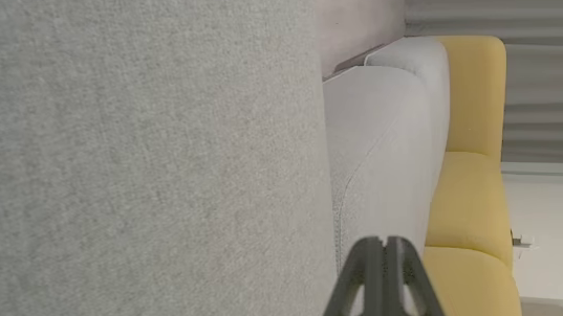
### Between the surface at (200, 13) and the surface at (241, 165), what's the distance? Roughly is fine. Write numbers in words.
Seven centimetres.

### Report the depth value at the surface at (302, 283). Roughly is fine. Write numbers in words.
Thirty-three centimetres.

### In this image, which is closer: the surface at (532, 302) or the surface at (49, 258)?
The surface at (49, 258).

